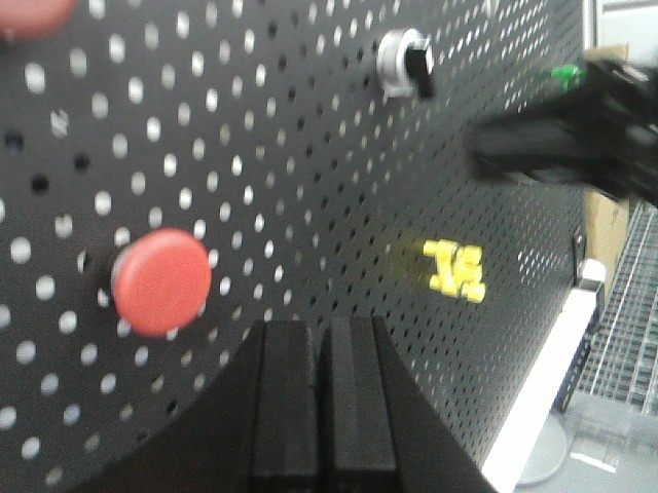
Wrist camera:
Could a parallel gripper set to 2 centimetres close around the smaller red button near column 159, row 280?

No

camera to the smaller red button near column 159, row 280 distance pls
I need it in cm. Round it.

20 centimetres or so.

